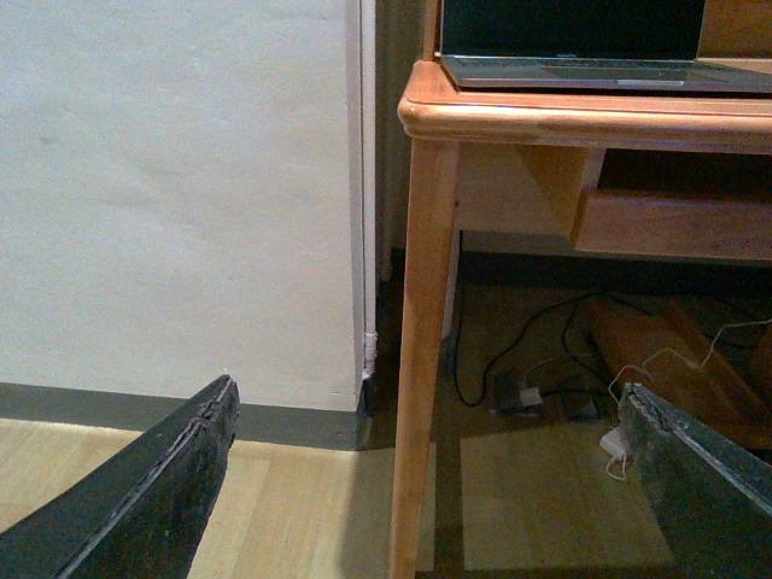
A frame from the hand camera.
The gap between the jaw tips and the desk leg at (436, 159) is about 29.9 centimetres.
